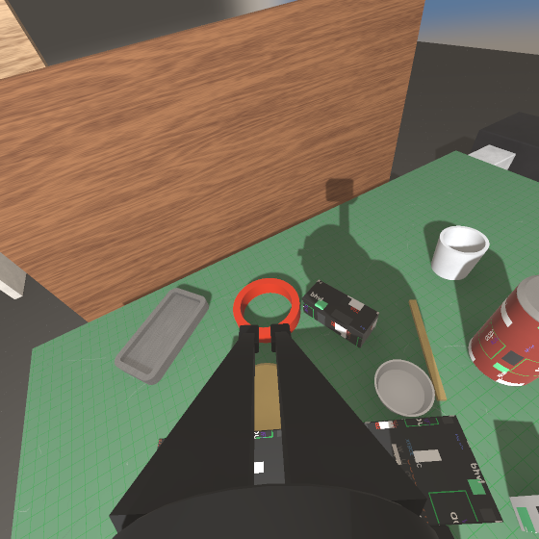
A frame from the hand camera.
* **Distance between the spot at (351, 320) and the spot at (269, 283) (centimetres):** 13.7
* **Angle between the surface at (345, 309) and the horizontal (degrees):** 0
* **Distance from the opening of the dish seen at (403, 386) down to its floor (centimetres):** 1.5
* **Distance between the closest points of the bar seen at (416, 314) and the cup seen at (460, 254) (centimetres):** 6.5
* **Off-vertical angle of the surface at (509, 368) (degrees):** 0
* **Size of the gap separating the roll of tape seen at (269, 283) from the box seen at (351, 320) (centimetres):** 0.4
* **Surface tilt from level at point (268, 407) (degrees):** 0
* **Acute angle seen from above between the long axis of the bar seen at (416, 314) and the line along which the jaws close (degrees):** 82
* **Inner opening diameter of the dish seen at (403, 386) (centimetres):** 5.7
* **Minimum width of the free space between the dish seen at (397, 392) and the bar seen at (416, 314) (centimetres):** 0.9
